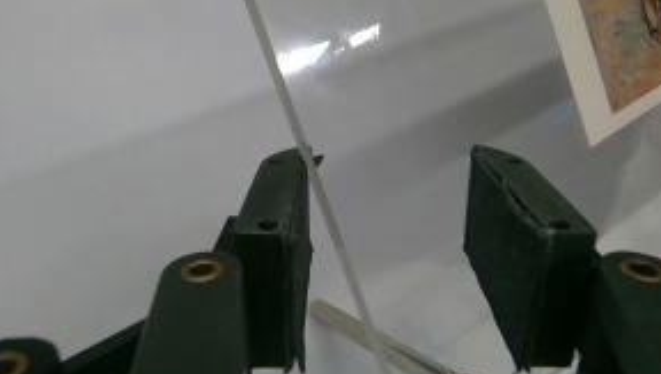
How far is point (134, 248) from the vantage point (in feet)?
0.569

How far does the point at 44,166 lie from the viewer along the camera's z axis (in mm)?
190

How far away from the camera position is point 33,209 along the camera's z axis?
0.178 meters

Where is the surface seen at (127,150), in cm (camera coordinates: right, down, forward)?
(-8.1, -1.5, 19.9)

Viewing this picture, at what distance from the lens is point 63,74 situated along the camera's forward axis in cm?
21.9

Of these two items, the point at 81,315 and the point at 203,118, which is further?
the point at 203,118

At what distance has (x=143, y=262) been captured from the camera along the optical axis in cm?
17.1

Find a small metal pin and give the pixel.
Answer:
(402, 359)

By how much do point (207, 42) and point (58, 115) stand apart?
7.7cm

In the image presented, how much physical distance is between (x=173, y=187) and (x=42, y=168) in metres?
0.050

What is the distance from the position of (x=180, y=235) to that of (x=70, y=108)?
0.081 meters

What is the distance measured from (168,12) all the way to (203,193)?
118mm

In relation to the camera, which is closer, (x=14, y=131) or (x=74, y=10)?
(x=14, y=131)

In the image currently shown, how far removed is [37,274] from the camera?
16.4 centimetres

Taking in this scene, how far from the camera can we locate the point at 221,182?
19.4cm

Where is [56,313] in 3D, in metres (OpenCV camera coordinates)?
(-0.085, 0.039, 0.158)

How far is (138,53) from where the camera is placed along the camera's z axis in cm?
23.3
